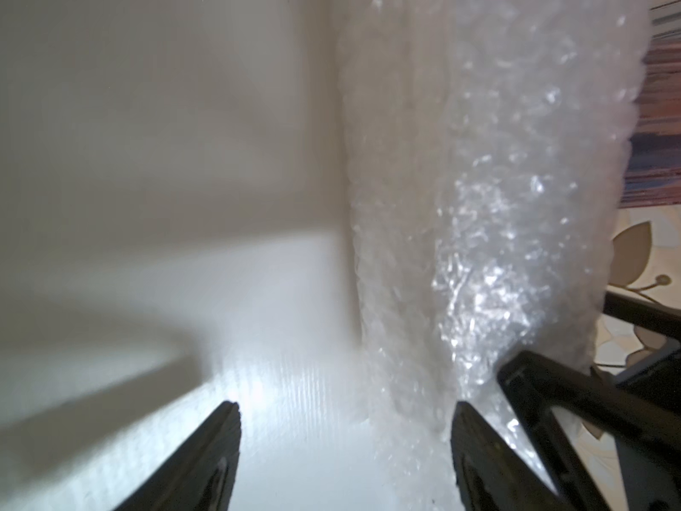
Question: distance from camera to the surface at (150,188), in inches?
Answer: Roughly 3.2 inches.

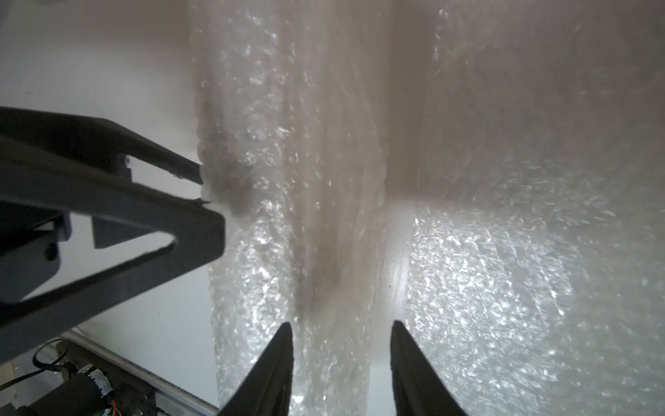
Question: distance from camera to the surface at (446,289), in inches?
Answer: Roughly 6.2 inches.

